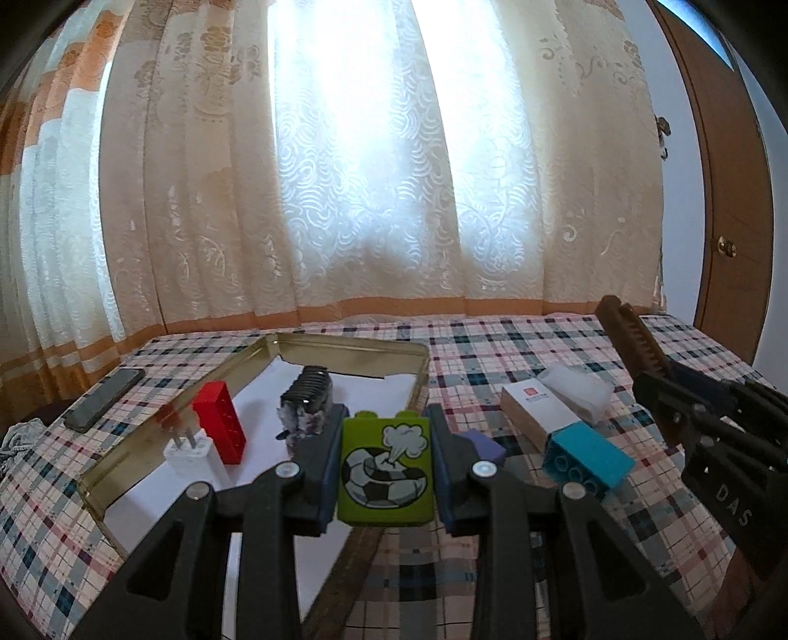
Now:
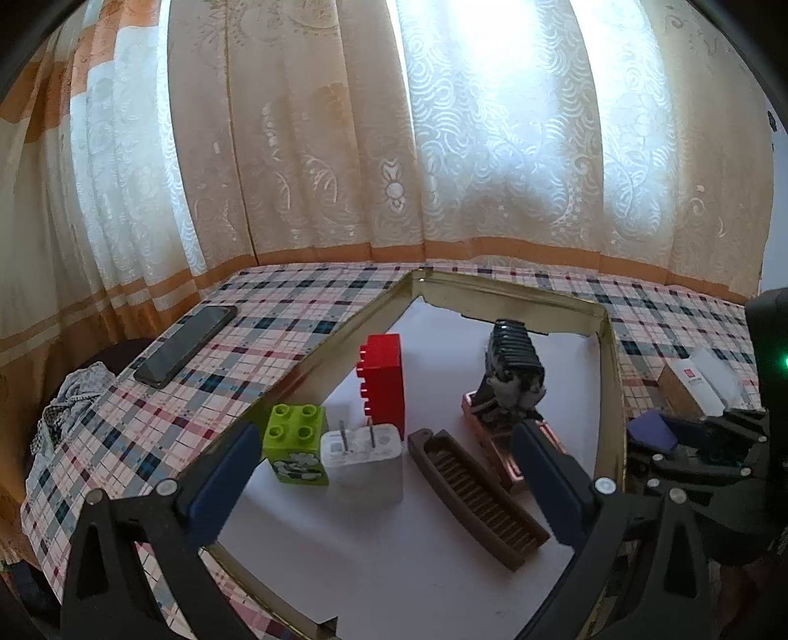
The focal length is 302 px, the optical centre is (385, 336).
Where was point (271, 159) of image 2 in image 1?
[173, 238]
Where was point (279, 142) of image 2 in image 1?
[180, 223]
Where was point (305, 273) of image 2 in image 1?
[202, 341]
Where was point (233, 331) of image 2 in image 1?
[140, 389]
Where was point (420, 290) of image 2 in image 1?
[277, 351]
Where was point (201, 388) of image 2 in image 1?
[112, 432]
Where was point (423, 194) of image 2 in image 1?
[292, 266]
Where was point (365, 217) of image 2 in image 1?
[248, 289]
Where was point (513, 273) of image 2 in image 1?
[376, 329]
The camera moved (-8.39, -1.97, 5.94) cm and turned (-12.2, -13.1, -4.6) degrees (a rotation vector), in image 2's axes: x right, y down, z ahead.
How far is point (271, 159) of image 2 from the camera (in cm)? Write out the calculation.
Match in image 1: (173, 238)
Lens distortion: too large to triangulate
Depth by eye ≈ 39.3 cm
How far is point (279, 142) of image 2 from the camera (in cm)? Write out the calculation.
Match in image 1: (180, 223)
Lens distortion: too large to triangulate
Depth by eye ≈ 37.5 cm
